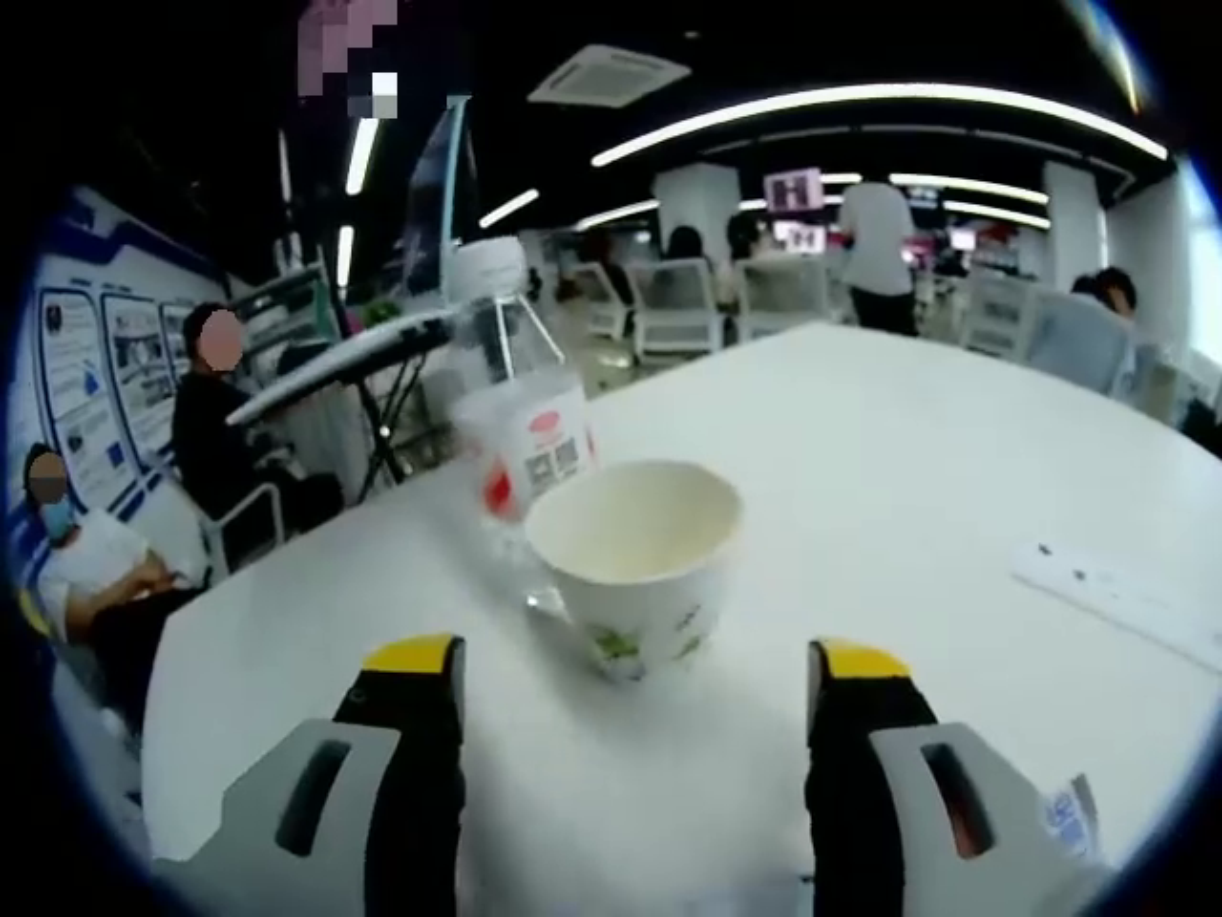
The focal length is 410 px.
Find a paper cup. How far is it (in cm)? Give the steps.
Pixel: (634, 535)
Edges: (605, 468), (702, 642)
Size in pixels = √((702 − 605)² + (642 − 468)²) = 199 px
Physical size ≈ 7.8 cm
Depth = focal length × physical size / size in pixels = 410 × 7.8 / 199 = 16.1 cm
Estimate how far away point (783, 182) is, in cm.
245.4
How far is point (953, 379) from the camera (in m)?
0.424
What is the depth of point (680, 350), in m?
2.132
